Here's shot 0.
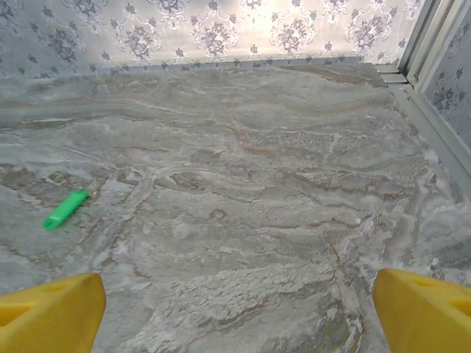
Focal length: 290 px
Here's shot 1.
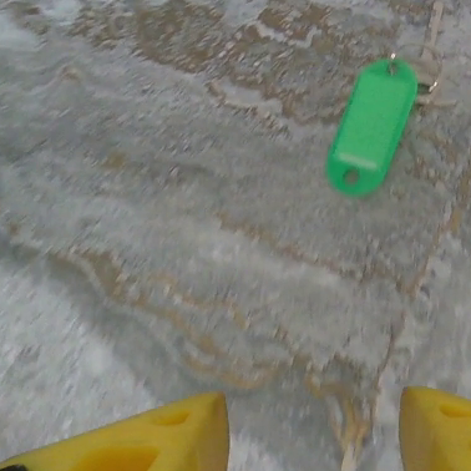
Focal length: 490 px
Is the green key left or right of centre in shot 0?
Left.
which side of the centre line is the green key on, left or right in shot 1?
Right.
